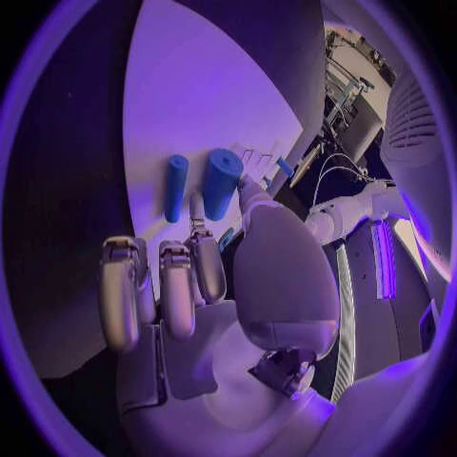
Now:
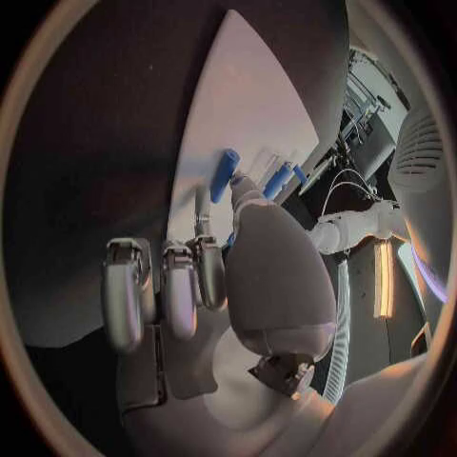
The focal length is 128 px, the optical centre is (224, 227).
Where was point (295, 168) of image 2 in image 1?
[279, 161]
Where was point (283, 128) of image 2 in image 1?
[256, 118]
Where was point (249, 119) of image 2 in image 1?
[210, 114]
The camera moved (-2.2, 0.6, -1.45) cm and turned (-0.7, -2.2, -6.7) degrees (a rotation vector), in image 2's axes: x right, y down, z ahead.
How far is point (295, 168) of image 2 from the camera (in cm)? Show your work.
In image 1: (279, 161)
Lens distortion: too large to triangulate
Estimated depth ~ 25.9 cm
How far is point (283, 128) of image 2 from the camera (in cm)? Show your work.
In image 1: (256, 118)
Lens distortion: too large to triangulate
Estimated depth ~ 13.3 cm
